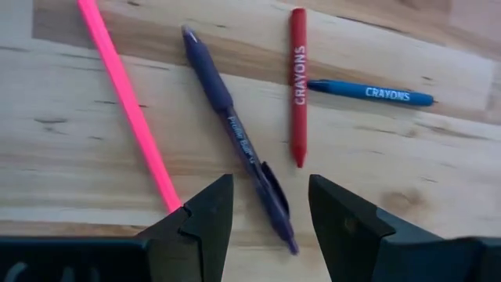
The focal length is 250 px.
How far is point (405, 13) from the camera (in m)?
0.158
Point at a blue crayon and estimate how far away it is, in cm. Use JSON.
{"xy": [372, 93], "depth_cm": 15.4}
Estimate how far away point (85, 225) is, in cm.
13.4
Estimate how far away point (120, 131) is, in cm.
13.2
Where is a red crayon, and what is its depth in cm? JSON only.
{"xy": [298, 86], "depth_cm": 14.6}
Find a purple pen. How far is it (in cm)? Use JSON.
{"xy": [234, 134], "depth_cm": 14.0}
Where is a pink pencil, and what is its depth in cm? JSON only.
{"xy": [125, 102], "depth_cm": 12.7}
